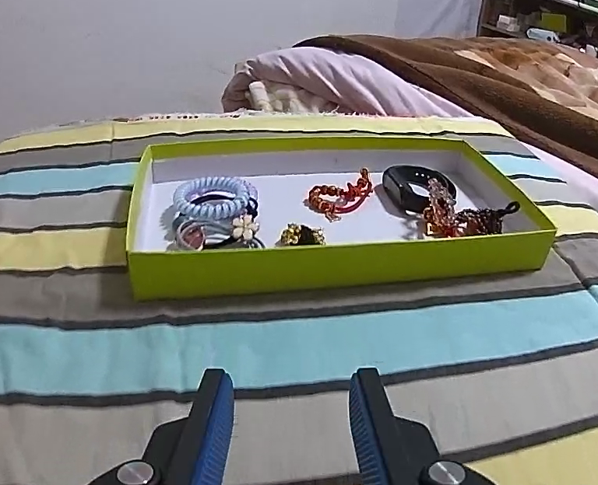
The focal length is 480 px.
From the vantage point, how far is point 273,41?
1542mm

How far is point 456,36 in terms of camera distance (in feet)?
7.24

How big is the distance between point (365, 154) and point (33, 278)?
0.28 m

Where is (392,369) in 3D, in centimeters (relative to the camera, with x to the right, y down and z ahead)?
(4.8, 6.5, 23.8)

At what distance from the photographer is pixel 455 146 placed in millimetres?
418

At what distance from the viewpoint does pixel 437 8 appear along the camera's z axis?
6.633 feet

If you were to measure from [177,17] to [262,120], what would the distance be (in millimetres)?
1002

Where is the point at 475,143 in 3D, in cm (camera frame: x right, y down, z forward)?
(19.2, -10.9, 48.9)

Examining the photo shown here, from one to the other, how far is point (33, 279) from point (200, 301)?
0.373 ft

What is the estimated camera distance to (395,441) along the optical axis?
0.291ft

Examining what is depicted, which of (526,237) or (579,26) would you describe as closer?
(526,237)

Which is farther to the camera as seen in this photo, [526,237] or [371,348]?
[526,237]

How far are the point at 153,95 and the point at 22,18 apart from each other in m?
0.48

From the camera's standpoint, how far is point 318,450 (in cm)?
19.6

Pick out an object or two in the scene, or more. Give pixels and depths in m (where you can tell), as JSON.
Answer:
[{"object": "striped bedspread", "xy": [223, 337], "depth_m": 0.249}, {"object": "small gold charm", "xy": [301, 234]}, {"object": "sparkly red hairpin", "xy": [445, 213], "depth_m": 0.330}, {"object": "black band", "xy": [406, 187]}, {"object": "lime-green tray", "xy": [340, 271], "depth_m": 0.277}, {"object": "red beaded bracelet", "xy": [340, 195]}]

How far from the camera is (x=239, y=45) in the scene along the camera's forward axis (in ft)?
4.81

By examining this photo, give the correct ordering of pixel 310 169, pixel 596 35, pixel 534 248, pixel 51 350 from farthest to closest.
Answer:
pixel 596 35 > pixel 310 169 > pixel 534 248 > pixel 51 350

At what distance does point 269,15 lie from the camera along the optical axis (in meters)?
1.48
